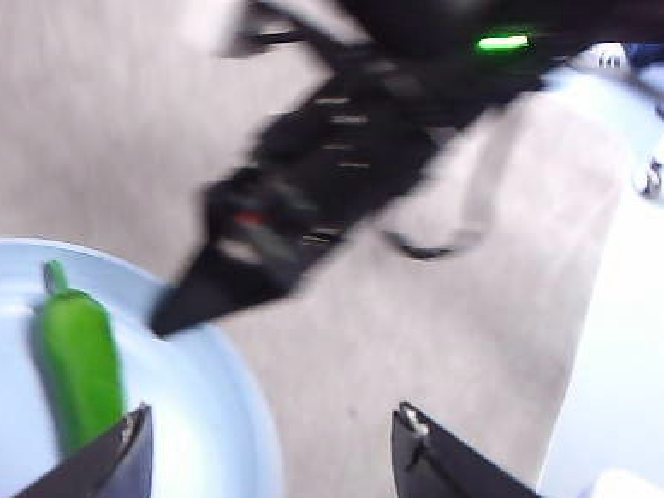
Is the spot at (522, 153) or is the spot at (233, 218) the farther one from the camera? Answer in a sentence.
The spot at (522, 153) is more distant.
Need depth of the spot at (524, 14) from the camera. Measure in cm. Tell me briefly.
About 28.4 cm.
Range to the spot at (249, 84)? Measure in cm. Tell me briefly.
Approximately 70.1 cm.
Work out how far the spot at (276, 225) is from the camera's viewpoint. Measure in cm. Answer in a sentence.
The depth is 31.0 cm.
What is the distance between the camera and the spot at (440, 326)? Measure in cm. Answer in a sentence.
It's 58.0 cm away.
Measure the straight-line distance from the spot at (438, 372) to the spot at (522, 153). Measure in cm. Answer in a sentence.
I get 30.6 cm.
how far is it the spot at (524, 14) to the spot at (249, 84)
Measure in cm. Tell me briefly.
Best guess: 44.6 cm.
